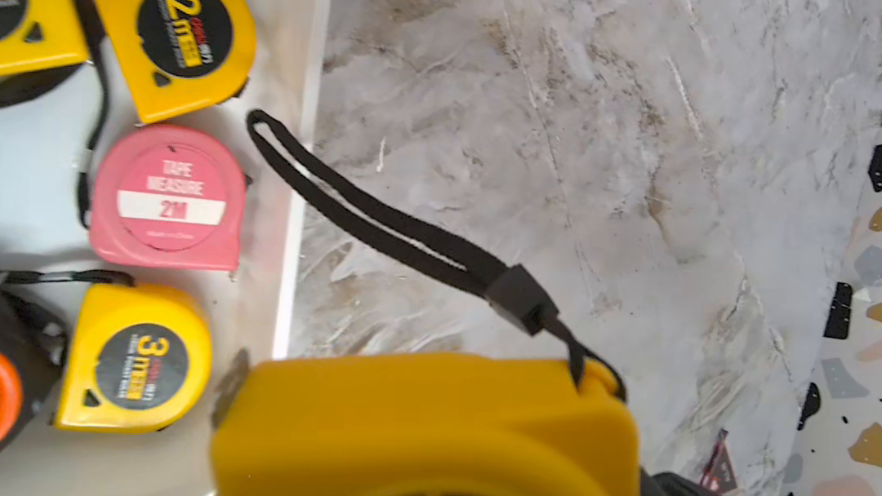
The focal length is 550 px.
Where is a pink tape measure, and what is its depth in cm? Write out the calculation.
Location: (172, 180)
Opposite edges: (161, 267), (176, 126)
Span in the image = sqrt((176 - 161)^2 + (267 - 126)^2) = 142 px
True span ≈ 5.6 cm
Distance = focal length * true span / span in the image = 550 * 5.6 / 142 = 21.7 cm
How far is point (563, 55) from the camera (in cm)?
34.1
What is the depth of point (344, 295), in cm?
29.6
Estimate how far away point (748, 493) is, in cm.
50.2
